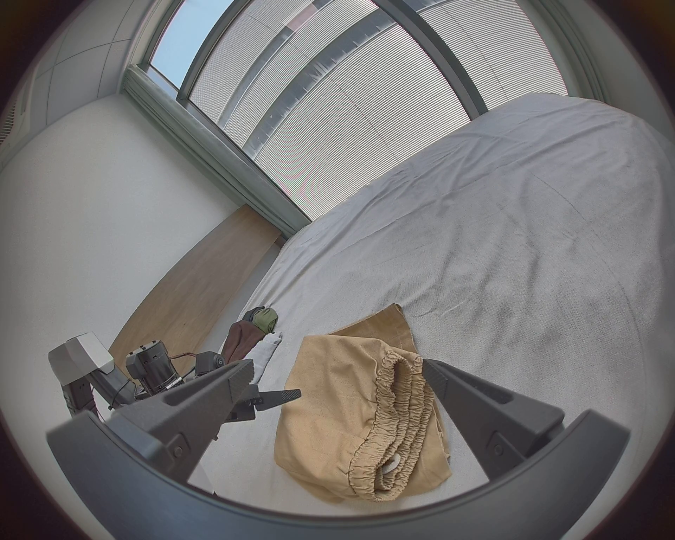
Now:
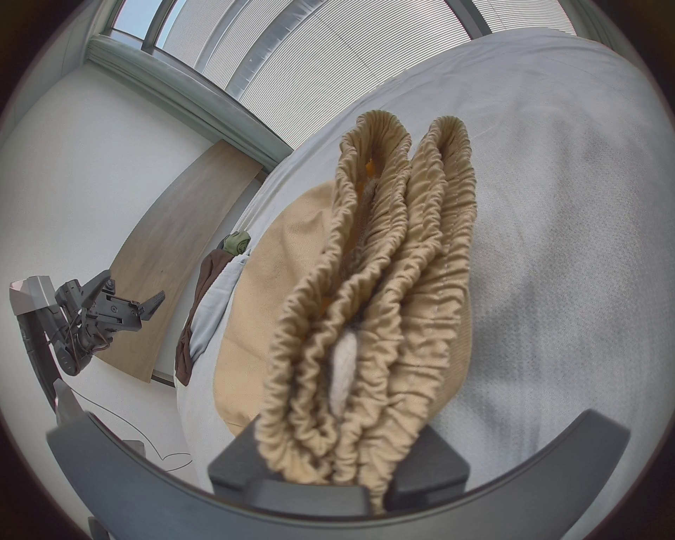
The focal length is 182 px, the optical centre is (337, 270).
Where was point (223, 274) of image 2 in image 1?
[256, 349]
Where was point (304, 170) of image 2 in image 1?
[327, 266]
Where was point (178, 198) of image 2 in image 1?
[205, 257]
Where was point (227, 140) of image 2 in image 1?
[251, 205]
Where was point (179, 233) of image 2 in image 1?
[203, 290]
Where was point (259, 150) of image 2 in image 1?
[279, 218]
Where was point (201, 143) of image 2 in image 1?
[228, 205]
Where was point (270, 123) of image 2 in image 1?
[290, 195]
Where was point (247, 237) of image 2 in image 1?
[275, 317]
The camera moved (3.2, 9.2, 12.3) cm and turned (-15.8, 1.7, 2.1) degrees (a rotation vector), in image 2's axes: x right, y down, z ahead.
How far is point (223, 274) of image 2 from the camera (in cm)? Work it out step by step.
In image 1: (256, 349)
Lens distortion: too large to triangulate
Depth by eye: about 39.2 cm
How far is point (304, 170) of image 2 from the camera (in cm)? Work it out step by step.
In image 1: (327, 266)
Lens distortion: too large to triangulate
Depth by eye: about 44.1 cm
